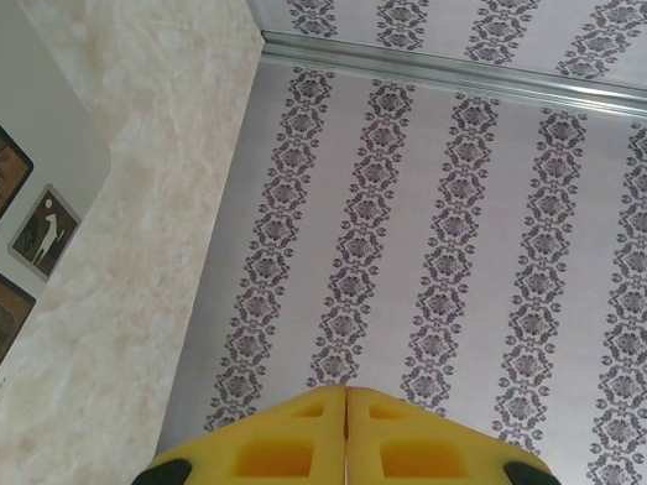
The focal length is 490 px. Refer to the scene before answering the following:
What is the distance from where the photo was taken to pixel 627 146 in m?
0.714

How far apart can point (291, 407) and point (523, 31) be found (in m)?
0.696

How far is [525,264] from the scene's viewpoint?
27.84 inches

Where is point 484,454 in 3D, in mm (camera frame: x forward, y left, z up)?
(65, -22, -29)

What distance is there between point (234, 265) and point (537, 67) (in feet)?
1.793

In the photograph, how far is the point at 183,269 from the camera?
0.625 m

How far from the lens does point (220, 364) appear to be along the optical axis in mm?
731

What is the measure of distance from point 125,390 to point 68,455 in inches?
3.57

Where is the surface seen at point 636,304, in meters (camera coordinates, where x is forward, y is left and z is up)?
(0.679, -0.450, -0.090)

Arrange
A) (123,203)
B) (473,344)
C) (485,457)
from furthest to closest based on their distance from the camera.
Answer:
(473,344) → (123,203) → (485,457)

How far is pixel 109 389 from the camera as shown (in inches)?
19.88

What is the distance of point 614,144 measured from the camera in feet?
2.354

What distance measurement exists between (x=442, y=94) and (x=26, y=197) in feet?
2.172

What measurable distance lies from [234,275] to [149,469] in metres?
0.698

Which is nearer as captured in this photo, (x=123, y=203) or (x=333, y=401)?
(x=333, y=401)

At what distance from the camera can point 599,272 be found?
2.271ft

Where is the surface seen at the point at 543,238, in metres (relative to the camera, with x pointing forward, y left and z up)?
(0.710, -0.327, 0.006)

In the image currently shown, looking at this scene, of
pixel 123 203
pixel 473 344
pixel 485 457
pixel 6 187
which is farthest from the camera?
pixel 473 344

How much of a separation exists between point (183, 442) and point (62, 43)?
569 millimetres

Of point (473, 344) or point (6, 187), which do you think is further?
point (473, 344)

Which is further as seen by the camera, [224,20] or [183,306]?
[183,306]

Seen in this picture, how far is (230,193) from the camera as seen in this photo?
77.5cm

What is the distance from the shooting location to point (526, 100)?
740mm
